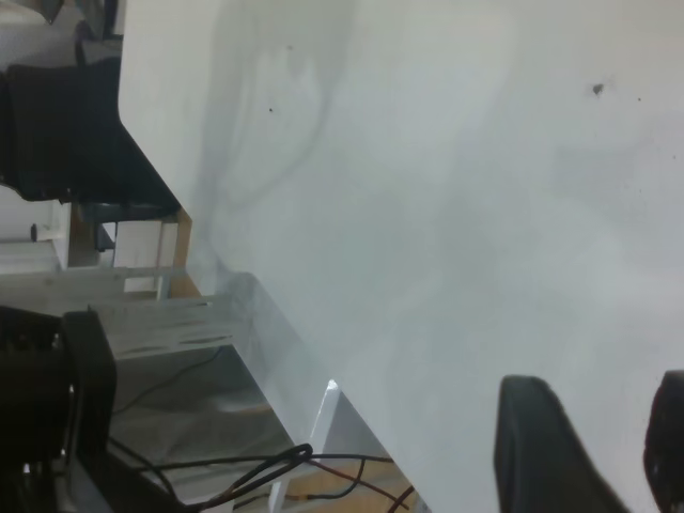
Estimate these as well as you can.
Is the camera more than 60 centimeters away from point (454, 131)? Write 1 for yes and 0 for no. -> 0
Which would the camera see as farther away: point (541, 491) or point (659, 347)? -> point (659, 347)
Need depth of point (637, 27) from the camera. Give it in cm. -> 25.2
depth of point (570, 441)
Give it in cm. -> 9.9
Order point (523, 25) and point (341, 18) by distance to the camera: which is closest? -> point (523, 25)
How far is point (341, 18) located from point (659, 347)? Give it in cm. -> 27.8
